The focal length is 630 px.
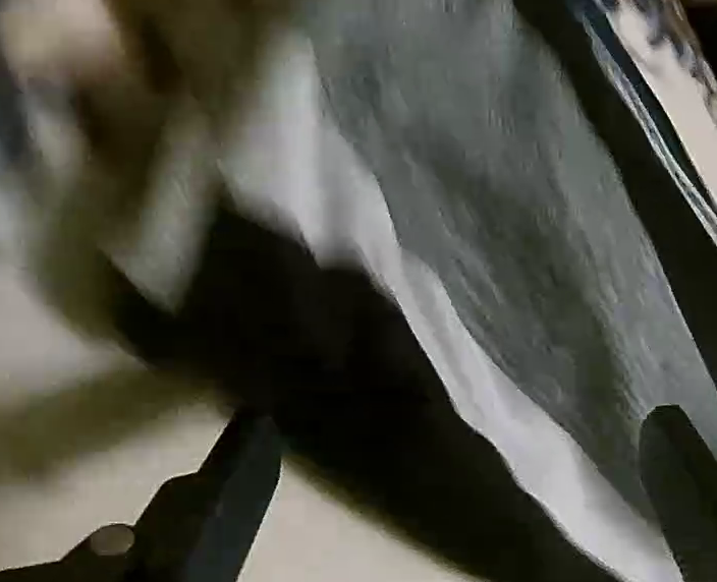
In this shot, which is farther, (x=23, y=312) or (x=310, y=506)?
(x=310, y=506)

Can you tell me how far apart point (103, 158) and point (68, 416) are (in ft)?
0.177

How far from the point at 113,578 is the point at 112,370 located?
0.059 metres

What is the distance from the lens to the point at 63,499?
0.382 ft

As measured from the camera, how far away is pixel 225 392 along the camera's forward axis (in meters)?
0.140

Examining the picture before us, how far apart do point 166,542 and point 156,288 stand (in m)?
0.062

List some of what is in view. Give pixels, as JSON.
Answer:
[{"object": "grey-and-black garment", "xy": [503, 209]}]

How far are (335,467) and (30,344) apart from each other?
0.267ft

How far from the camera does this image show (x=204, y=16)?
134 mm

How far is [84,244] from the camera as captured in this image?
121mm

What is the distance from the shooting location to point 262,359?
14.2 cm

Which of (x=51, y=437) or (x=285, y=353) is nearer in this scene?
(x=51, y=437)

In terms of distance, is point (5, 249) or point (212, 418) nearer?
point (5, 249)

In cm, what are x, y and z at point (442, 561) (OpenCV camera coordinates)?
(2.4, 8.5, 18.3)

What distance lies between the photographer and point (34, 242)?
11.4 centimetres

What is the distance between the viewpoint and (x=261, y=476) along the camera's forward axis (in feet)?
0.352

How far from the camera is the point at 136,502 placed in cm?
12.7

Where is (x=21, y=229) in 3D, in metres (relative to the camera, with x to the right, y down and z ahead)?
(-0.068, -0.011, 0.112)
